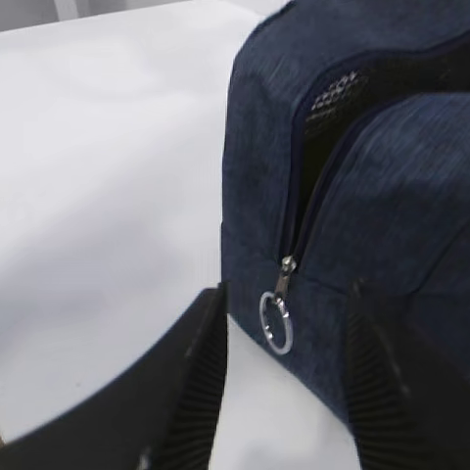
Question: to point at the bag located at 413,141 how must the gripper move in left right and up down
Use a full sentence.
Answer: Getting the TCP in line with the bag located at 413,141 takes 4.7 cm right and 2.8 cm up.

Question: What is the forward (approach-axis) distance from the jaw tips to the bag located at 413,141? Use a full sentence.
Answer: The along-axis distance from the fingertips to the bag located at 413,141 works out to 6.2 cm.

